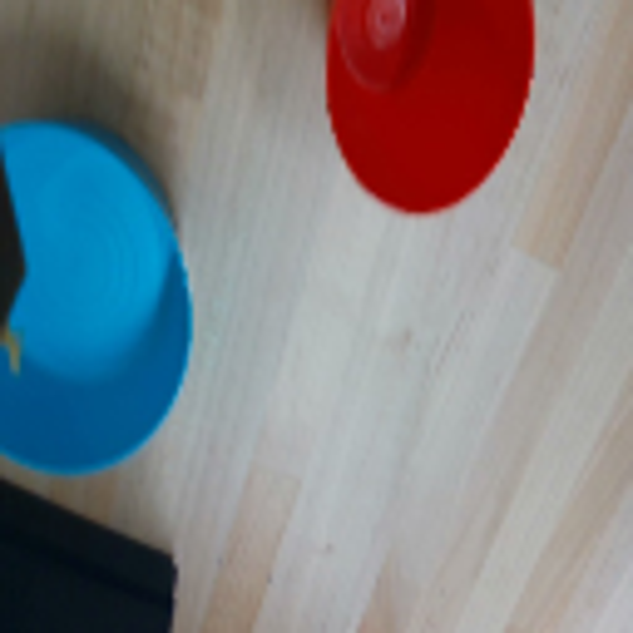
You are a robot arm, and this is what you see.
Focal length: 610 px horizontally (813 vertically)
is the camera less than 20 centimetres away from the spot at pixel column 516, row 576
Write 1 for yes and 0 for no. 0
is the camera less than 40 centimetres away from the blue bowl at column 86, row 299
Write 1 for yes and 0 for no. 1
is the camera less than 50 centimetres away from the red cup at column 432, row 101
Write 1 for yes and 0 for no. 1
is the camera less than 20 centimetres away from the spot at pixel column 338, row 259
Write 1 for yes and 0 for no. 0
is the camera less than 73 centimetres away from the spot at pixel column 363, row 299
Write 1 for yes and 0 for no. 1
